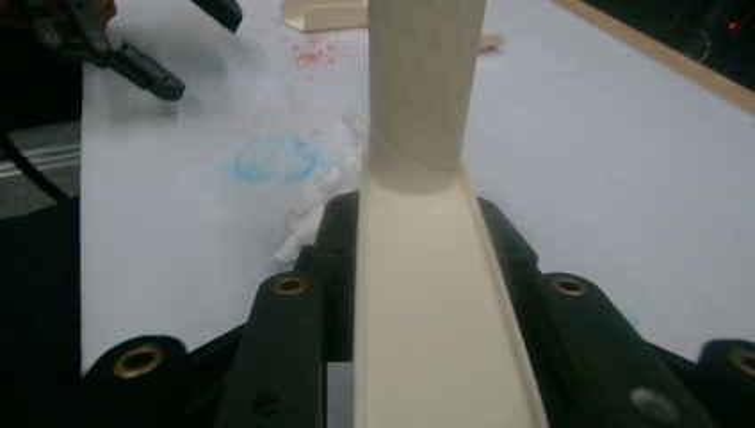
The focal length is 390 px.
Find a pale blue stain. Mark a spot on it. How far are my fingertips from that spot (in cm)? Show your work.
Where the fingertips would meet: pixel (407, 236), depth ≈ 11.2 cm
Pale blue stain: pixel (276, 159), depth ≈ 24.0 cm
Ahead = object depth - fingertip depth = 24.0 - 11.2 = 12.8 cm
Right of the fingertips ≈ -7.1 cm
Down from the fingertips ≈ -4.0 cm
Total distance = √(ahead² + right² + down²) = √(12.8² + (-7.1)² + (-4.0)²) = 15.2 cm
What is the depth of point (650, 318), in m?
0.190
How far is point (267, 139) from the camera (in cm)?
25.2
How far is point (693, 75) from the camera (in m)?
0.407
